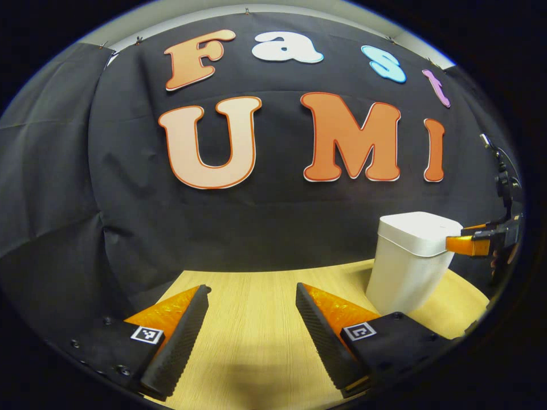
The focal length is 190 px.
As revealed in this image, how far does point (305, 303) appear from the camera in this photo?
0.116 m

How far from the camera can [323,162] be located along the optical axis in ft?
1.652

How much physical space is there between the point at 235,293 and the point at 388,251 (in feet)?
1.538

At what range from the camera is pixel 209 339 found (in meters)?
0.306

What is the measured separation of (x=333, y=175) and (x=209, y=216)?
1.332 ft

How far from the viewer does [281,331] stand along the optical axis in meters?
0.348

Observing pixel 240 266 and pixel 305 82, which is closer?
pixel 305 82

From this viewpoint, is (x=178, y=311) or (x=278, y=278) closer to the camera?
(x=178, y=311)

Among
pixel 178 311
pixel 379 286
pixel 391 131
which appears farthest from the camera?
pixel 391 131

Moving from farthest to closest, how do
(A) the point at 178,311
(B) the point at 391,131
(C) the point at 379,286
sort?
(B) the point at 391,131 → (C) the point at 379,286 → (A) the point at 178,311

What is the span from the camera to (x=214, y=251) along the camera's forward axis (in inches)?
23.27

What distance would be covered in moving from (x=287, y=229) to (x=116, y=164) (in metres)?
0.595

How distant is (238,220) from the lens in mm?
555

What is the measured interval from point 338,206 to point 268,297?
0.387 meters

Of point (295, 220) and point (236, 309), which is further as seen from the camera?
point (295, 220)

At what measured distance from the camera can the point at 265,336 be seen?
32.9 cm

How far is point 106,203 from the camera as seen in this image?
38.1 cm

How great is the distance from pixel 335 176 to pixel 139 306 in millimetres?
913

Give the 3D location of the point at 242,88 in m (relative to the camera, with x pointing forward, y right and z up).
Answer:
(0.426, -0.076, 0.388)

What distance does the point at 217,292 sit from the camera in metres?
0.512

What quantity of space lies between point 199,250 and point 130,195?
1.071 feet

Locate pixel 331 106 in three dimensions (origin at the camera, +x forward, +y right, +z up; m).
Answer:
(0.447, 0.183, 0.326)

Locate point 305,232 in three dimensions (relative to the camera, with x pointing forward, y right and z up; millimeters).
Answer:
(575, 105, -98)
